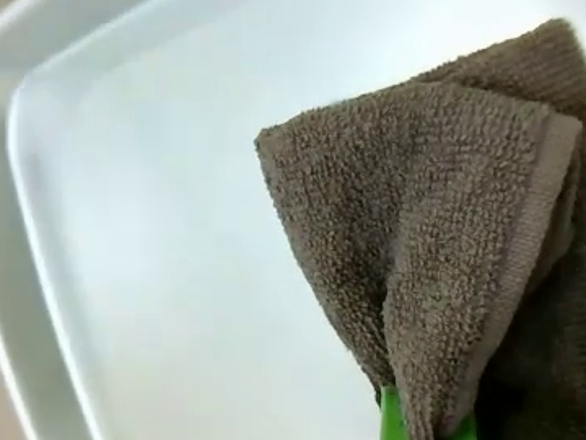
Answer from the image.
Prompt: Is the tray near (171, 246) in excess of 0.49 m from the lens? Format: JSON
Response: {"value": false}

